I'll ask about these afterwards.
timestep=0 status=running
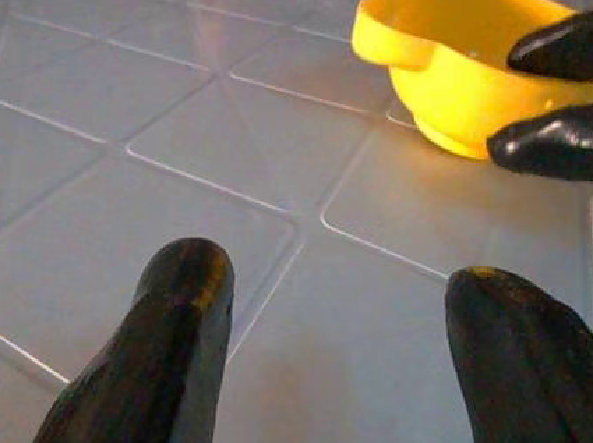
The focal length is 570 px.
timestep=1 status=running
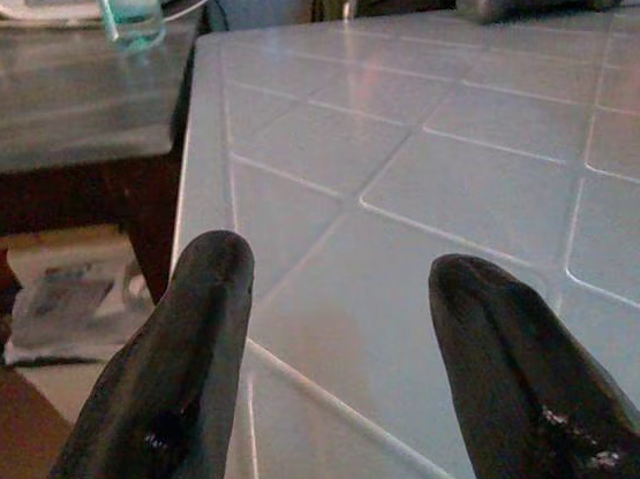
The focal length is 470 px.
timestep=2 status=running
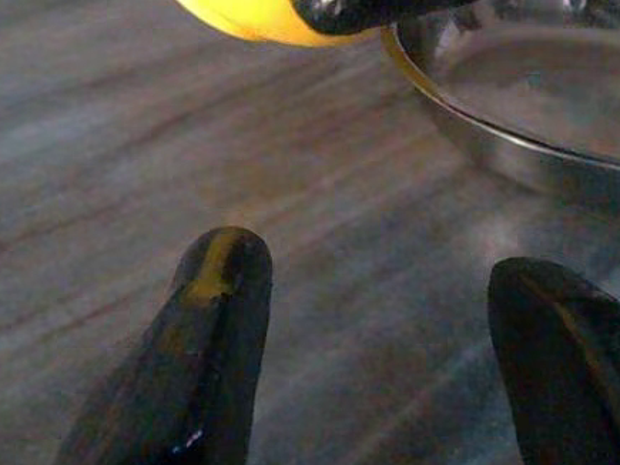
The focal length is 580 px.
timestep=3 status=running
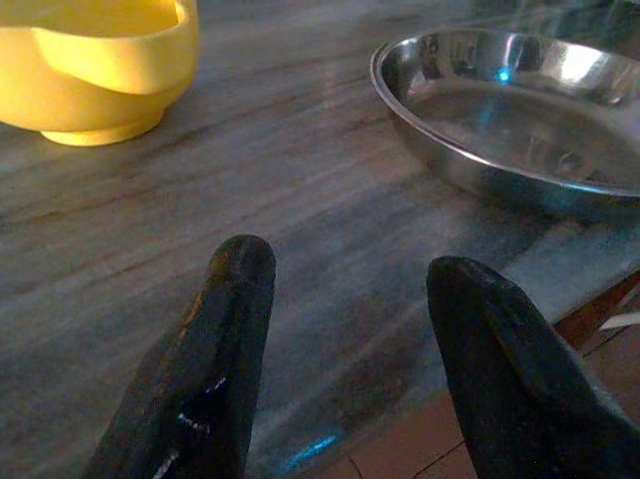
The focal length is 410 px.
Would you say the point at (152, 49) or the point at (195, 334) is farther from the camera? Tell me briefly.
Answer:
The point at (152, 49) is farther.
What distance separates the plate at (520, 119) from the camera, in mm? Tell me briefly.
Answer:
I'd say 208 mm.
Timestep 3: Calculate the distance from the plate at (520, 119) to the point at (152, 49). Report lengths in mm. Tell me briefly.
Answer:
Looks like 175 mm.
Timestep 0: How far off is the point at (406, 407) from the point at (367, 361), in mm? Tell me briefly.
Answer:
It comes to 18 mm.
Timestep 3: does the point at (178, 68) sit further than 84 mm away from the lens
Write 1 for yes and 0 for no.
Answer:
1
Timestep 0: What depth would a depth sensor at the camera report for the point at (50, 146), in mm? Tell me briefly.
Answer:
Roughly 262 mm.
